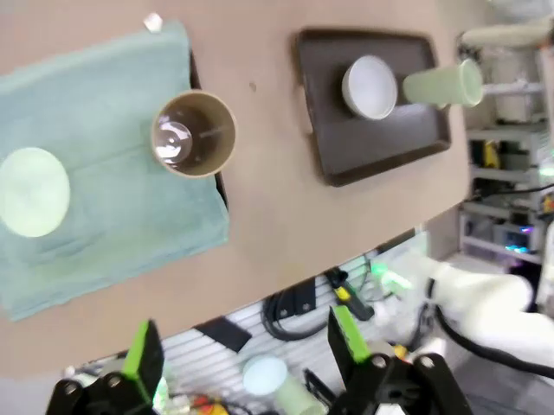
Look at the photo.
camera-nearest of point column 467, row 209 and the brown cup at column 195, row 133 = the brown cup at column 195, row 133
viewer distance to point column 473, row 236 = 2.343 m
Euclidean distance point column 473, row 236 to the brown cup at column 195, row 133 = 2.696 m
